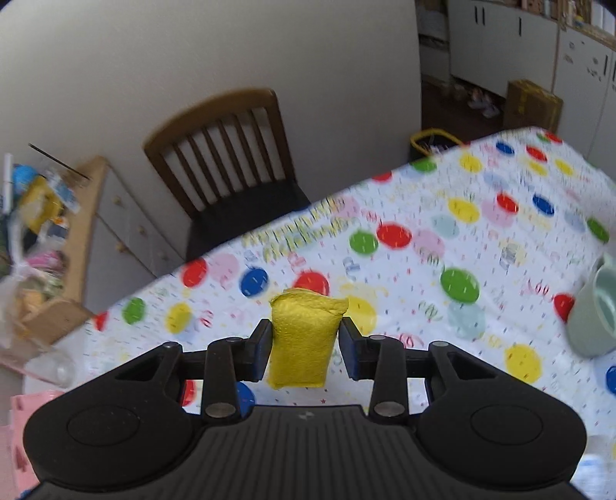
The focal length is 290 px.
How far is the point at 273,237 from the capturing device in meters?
0.387

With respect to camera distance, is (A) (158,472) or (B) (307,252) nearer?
(A) (158,472)

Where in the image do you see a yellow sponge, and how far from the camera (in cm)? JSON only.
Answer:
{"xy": [304, 339], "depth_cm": 14.4}

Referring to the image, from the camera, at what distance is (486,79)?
5.390ft

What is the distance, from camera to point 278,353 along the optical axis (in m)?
0.148

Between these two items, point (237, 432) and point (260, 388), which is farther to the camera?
point (260, 388)

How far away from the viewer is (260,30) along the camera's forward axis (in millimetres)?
681

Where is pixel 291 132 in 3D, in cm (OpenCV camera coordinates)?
(-5.0, -45.7, 99.5)

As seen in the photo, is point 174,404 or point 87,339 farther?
point 87,339

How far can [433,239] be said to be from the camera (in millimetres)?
334

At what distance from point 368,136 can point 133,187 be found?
3.152 feet

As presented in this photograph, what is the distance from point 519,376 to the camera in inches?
8.40

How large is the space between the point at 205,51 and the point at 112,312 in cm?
75.7

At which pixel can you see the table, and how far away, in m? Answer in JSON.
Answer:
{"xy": [424, 276], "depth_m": 0.308}

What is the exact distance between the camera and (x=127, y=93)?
0.633 metres

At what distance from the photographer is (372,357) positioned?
10.3 centimetres

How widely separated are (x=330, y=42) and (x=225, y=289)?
0.920 m

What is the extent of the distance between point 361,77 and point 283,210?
61.7 cm

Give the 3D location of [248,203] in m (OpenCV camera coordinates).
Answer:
(-0.187, -0.174, 0.937)
